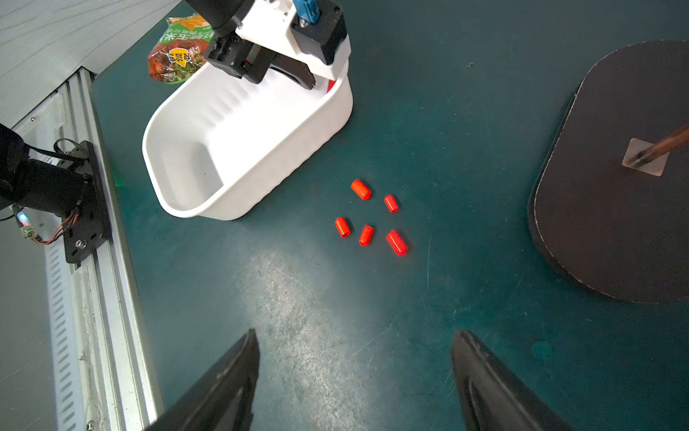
- What's the camera's distance to pixel (161, 33)? Measure in mm. No need to be exact.
- 498 millimetres.
- How far do you reckon pixel (547, 52) is from pixel (161, 33)? Measure in mm. No need to be exact.
- 668 millimetres.
- Q: distance between pixel (602, 306) and pixel (127, 145)? Measure in mm. No need to be exact.
- 649 millimetres.
